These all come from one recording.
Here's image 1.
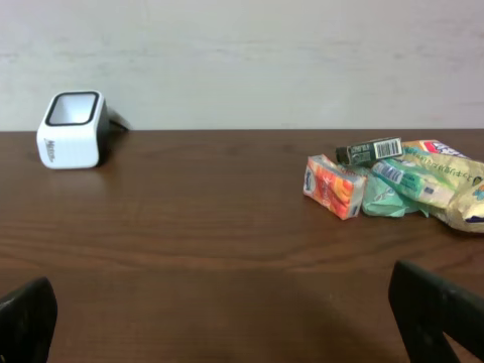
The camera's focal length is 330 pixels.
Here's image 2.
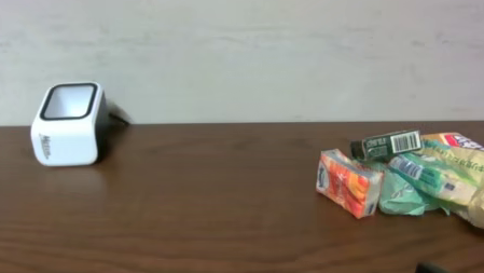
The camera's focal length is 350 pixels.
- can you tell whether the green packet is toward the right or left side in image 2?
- right
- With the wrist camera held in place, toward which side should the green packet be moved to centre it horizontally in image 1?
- left
